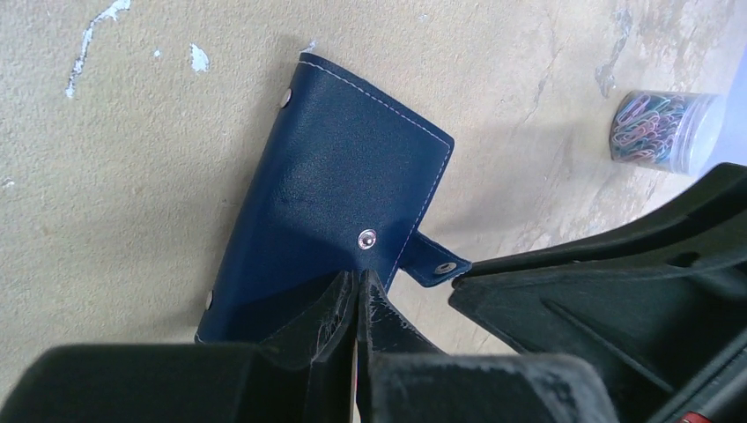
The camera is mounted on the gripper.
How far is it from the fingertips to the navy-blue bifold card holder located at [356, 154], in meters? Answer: 0.048
